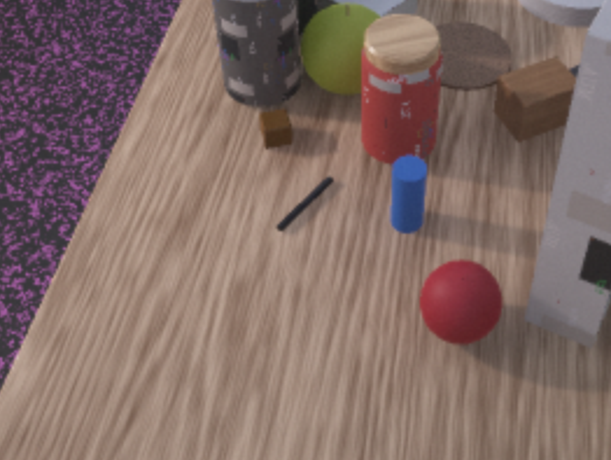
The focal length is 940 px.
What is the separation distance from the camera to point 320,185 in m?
0.746

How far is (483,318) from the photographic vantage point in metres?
0.622

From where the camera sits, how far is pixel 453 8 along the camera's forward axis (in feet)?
2.902

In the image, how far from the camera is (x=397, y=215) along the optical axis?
0.708 meters

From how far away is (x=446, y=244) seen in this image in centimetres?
71.2
